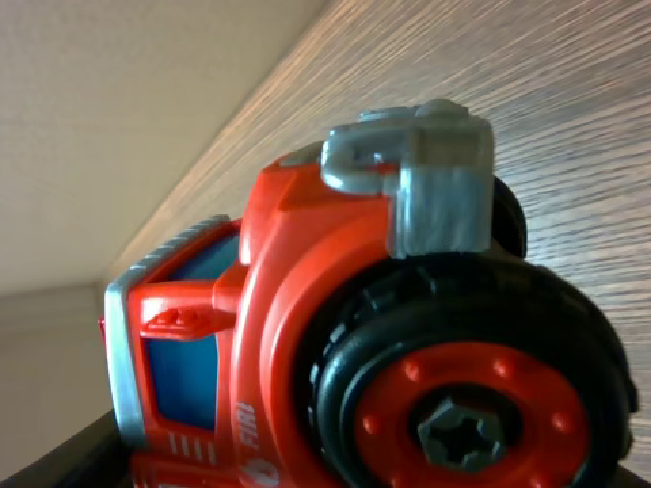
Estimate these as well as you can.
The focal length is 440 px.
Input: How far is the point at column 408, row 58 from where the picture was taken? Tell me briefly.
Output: The point at column 408, row 58 lies at roughly 19.7 cm from the camera.
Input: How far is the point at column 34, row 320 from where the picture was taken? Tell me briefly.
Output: The point at column 34, row 320 lies at roughly 96.5 cm from the camera.
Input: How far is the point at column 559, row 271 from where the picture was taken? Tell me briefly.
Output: The point at column 559, row 271 lies at roughly 15.3 cm from the camera.
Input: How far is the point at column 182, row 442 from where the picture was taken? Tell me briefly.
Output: The point at column 182, row 442 lies at roughly 6.5 cm from the camera.
